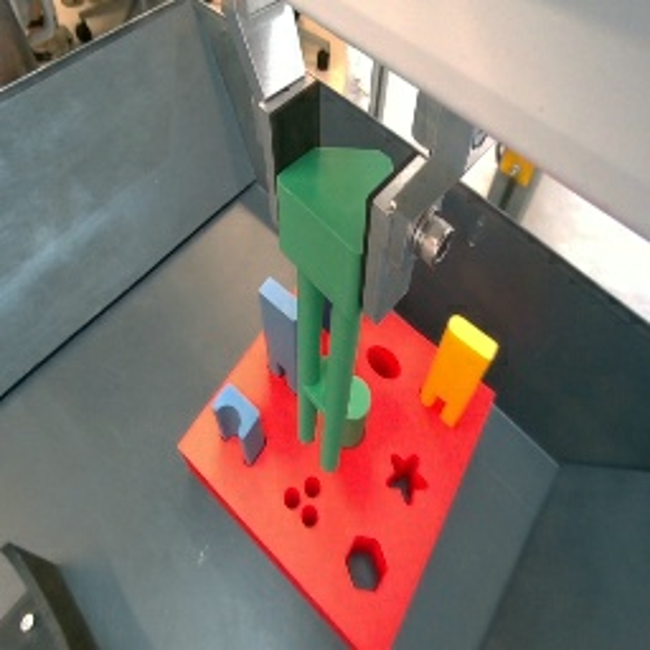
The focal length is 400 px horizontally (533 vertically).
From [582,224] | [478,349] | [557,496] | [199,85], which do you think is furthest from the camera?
[199,85]

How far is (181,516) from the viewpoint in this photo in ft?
1.313

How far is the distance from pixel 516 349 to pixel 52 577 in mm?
471

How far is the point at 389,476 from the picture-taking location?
37.3cm

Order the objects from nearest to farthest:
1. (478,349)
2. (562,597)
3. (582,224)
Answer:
(478,349) < (562,597) < (582,224)

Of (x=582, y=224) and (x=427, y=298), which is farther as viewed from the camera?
(x=582, y=224)

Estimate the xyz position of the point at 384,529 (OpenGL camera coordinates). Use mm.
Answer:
(60, -137, -352)

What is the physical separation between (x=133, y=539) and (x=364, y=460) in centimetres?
23.6

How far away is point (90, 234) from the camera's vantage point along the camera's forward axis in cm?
49.1

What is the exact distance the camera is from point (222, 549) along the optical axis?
38.8 cm

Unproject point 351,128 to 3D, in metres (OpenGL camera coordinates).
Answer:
(0.038, 0.167, -0.448)

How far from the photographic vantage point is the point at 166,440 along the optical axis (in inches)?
17.07

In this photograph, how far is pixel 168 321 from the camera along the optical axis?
50.0 cm

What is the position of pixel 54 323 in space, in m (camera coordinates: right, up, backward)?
(-0.316, 0.001, -0.471)

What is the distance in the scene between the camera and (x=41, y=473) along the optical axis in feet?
1.362

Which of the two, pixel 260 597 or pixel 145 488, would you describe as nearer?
pixel 260 597

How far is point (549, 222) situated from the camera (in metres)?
0.510

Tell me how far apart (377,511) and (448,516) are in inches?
3.77

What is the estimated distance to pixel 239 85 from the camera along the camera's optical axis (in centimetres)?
54.2

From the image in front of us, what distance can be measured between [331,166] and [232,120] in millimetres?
491

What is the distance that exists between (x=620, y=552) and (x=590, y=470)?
0.078m

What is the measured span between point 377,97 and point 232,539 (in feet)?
1.711
